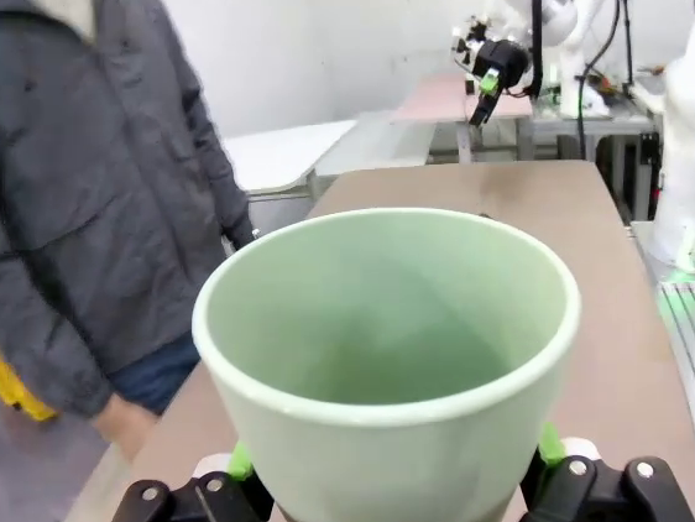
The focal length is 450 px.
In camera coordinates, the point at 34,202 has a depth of 43.9 cm.
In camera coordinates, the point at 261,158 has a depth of 141.5 cm.
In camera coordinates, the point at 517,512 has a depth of 31.6 cm.
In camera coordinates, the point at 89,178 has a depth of 48.1 cm.
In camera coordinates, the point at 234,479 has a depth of 9.5 cm.
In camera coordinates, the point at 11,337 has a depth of 41.2 cm.
